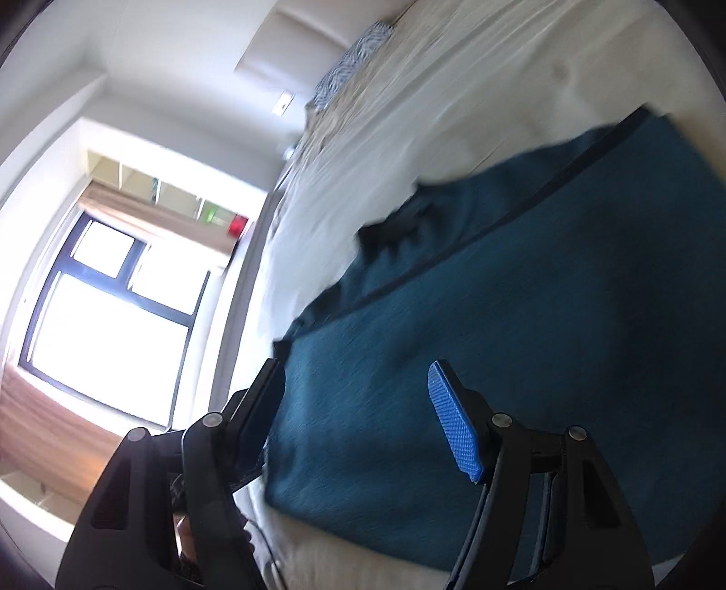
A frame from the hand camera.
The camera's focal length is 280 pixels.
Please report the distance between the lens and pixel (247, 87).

138.7 centimeters.

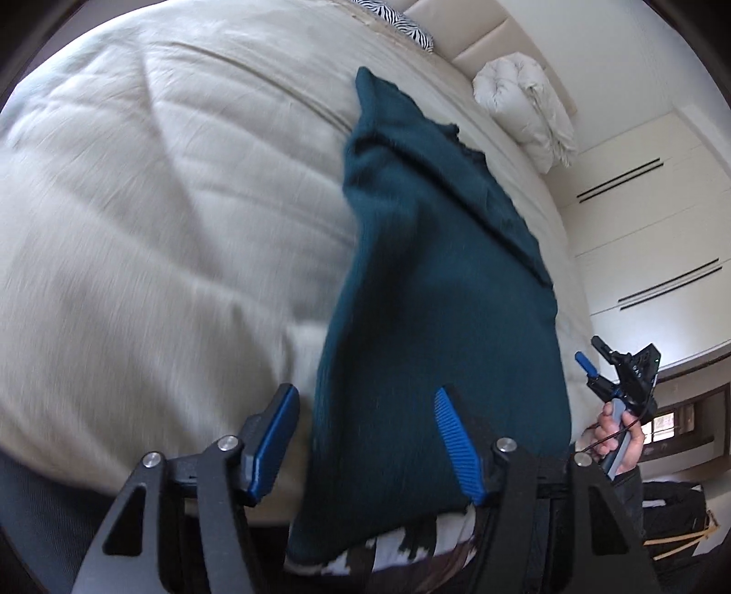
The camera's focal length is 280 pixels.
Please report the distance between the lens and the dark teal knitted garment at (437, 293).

21.2 centimeters.

